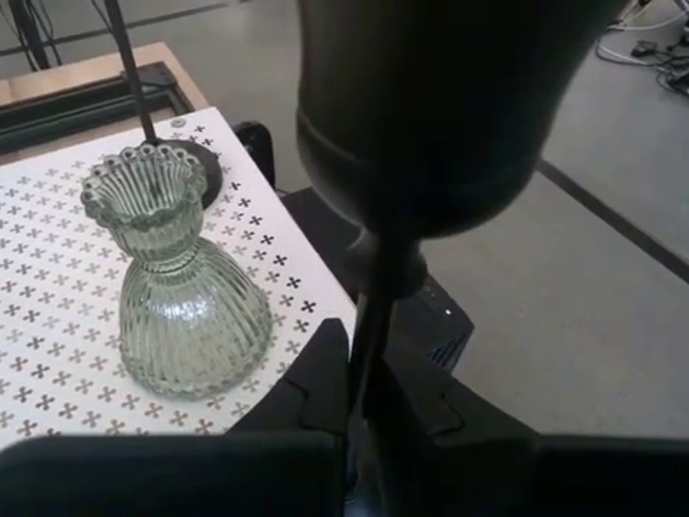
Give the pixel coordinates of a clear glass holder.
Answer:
(174, 289)

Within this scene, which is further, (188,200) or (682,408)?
(682,408)

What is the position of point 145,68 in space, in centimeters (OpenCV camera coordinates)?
(-26.2, -25.0, 59.4)

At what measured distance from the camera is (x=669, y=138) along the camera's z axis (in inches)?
72.14

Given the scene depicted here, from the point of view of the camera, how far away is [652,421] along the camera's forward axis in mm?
1122

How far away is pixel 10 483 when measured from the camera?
0.112 ft

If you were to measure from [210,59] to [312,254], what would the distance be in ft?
6.77

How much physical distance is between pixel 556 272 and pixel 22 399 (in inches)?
55.85

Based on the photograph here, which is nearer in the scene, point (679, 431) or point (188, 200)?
point (188, 200)

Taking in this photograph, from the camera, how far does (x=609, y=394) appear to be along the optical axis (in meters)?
1.16

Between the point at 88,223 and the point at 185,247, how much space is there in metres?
0.13

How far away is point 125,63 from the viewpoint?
0.21 metres

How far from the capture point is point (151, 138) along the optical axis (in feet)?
0.79

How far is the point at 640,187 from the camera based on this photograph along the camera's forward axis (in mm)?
1648

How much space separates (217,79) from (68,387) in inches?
76.70

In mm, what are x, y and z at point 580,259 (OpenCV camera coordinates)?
(695, 2, 1426)

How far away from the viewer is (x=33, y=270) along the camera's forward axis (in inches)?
8.66
